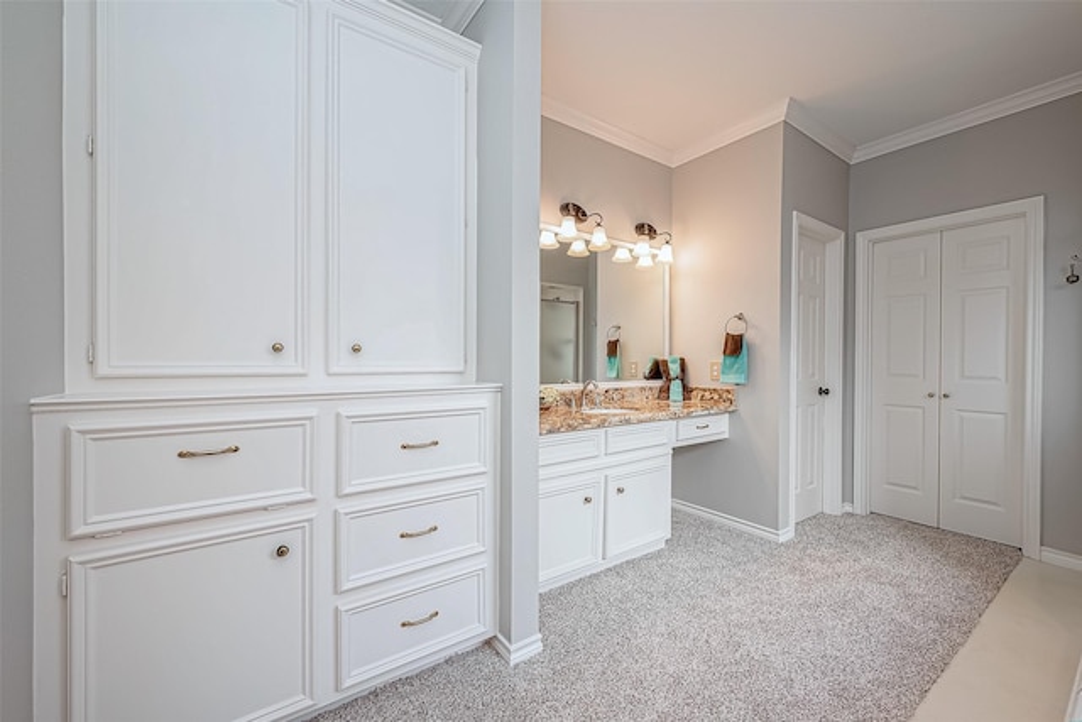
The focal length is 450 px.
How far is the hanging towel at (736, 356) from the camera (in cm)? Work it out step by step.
Opposite edges: (736, 333), (734, 385)
True size ≈ 33.4 cm
Apparent size = √((736 - 734)² + (385 - 333)²) = 52 px
Depth = focal length × true size / apparent size = 450 × 33.4 / 52 = 289.0 cm
